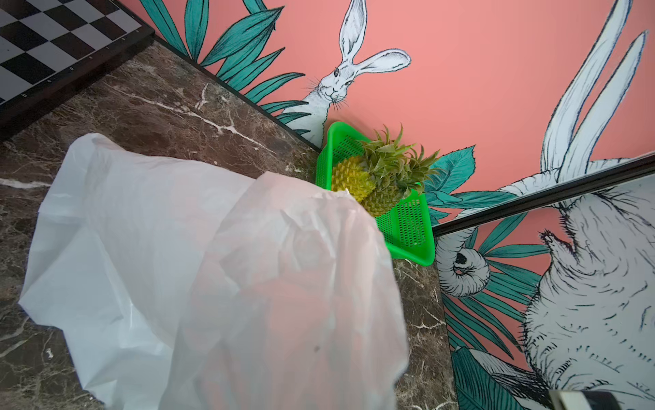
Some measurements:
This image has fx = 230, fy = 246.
Out of pixel (440, 260) and pixel (520, 334), the one further from the camera is pixel (440, 260).
From pixel (413, 296) to pixel (440, 260) it is 305 millimeters.
The z-distance from the camera to pixel (367, 123) is 579 millimeters.
From the viewpoint of this photo, pixel (413, 296) is 650 millimeters away.
Pixel (445, 94) has a depth from the camera of 508 millimeters.
